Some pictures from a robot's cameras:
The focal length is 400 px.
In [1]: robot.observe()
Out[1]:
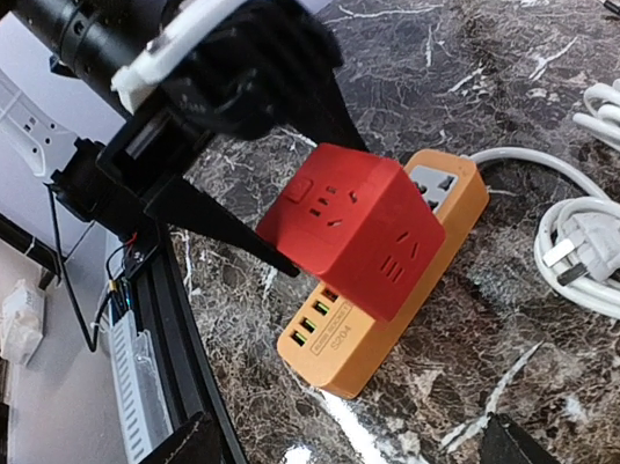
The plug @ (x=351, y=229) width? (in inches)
The physical width of the plug @ (x=351, y=229) comes out to 3.2 inches.
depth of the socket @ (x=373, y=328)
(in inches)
The socket @ (x=373, y=328) is at a depth of 8.0 inches.
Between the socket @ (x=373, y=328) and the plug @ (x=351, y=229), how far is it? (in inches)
Measured in 3D, the distance from the plug @ (x=351, y=229) to the socket @ (x=373, y=328) is 2.7 inches.
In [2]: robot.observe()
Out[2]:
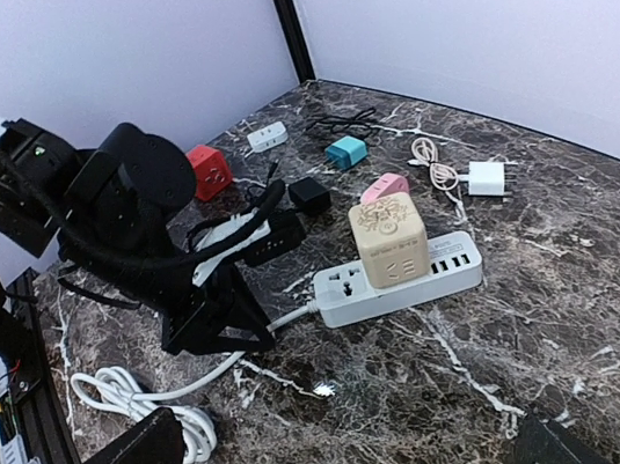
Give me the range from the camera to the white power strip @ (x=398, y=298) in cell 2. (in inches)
From where the picture was taken, the white power strip @ (x=398, y=298) in cell 2 is about 14.1 inches away.
